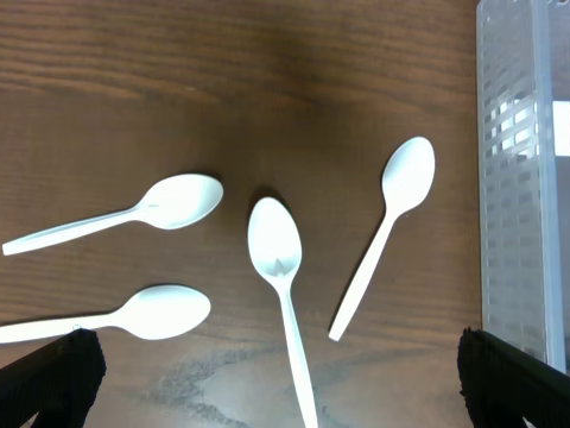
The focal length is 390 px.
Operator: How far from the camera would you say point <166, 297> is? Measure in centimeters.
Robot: Approximately 27.7 cm.
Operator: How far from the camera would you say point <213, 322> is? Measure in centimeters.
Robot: Approximately 28.0 cm.
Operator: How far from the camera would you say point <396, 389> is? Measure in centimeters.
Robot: Approximately 28.1 cm.
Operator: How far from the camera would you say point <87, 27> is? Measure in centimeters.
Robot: Approximately 30.2 cm.
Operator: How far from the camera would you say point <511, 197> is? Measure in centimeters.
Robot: Approximately 25.8 cm.
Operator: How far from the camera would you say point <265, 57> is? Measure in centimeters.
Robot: Approximately 30.8 cm.
